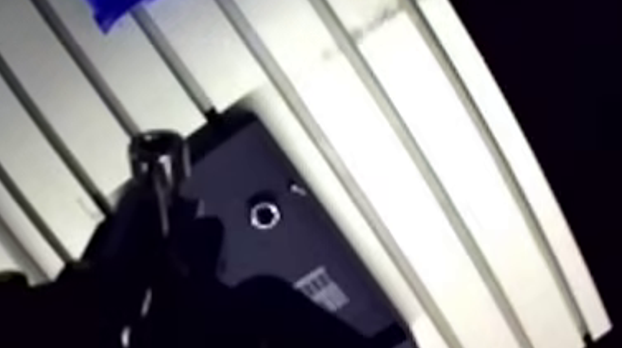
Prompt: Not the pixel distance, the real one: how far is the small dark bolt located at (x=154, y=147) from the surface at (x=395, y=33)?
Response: 28.0 centimeters or so.

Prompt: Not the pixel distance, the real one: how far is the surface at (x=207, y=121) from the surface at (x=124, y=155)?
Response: 6.2 centimeters or so.

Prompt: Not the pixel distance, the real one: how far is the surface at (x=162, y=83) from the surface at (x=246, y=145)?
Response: 7.0 centimeters or so.

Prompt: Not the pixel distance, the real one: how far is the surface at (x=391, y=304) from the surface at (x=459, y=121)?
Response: 14.2 centimeters or so.

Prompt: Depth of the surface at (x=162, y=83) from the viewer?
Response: The depth is 40.7 centimeters.

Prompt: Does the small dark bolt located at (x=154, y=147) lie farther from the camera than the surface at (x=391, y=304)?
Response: no

